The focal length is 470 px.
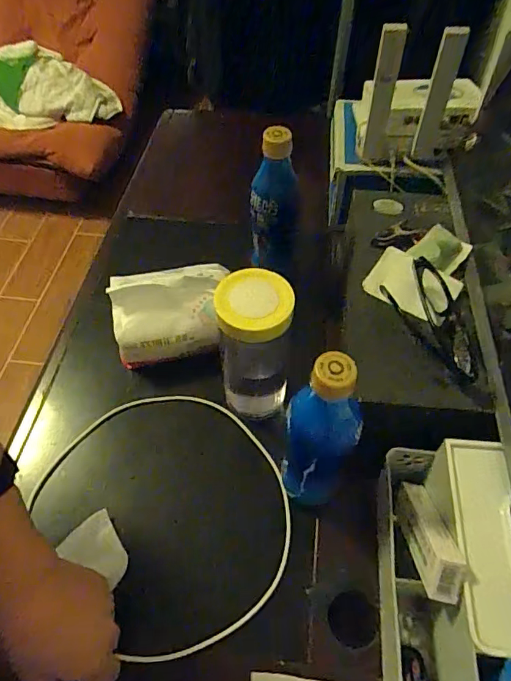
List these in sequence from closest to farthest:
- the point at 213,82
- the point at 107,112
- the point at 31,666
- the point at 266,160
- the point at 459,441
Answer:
the point at 31,666 < the point at 459,441 < the point at 266,160 < the point at 213,82 < the point at 107,112

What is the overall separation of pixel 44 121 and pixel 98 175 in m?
0.503

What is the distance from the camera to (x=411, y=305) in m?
0.491

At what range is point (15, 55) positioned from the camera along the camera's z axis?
2.114 m

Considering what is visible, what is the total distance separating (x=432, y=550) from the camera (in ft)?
1.202

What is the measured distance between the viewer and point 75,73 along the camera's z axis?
1995 mm

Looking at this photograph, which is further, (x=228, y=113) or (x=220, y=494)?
(x=228, y=113)

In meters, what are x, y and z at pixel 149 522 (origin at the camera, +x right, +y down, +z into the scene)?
(-0.120, 0.207, 0.534)

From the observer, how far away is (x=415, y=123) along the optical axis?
0.601 meters

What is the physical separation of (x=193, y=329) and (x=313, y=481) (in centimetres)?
21.2

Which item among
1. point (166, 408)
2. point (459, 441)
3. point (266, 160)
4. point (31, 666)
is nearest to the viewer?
point (31, 666)

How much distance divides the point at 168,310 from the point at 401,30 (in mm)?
405

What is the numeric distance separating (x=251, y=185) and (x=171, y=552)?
42.4 cm

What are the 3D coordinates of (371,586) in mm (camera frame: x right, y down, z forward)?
(107, 227, 434)

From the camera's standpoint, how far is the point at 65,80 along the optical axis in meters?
2.053

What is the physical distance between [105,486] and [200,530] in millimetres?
120

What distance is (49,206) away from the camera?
1.934m

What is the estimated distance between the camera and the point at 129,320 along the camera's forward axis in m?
0.541

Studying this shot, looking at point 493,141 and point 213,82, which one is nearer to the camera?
point 493,141

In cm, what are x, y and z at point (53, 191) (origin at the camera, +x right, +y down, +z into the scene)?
(-80.0, -58.9, 186.3)

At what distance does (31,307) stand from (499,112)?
4.734ft

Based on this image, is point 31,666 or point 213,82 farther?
point 213,82

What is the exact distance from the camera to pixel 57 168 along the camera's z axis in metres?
1.776
